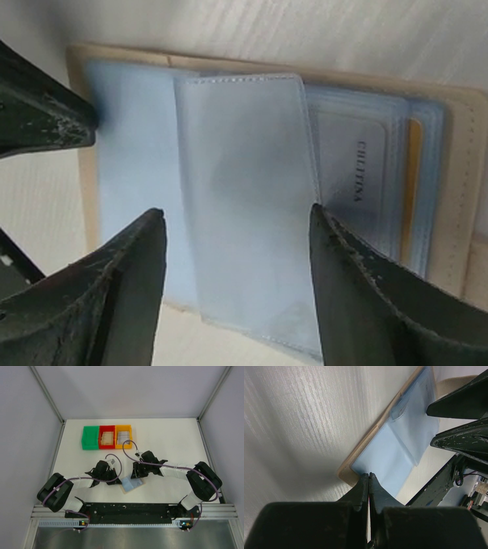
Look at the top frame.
<question>How big is the sideways gap from the hand to the grey card seen at (360, 176), and which way in centimeters? Use a full sentence.</question>
<answer>Compared with the fingertips, the grey card seen at (360, 176) sits off to the side by 3.4 cm right.</answer>
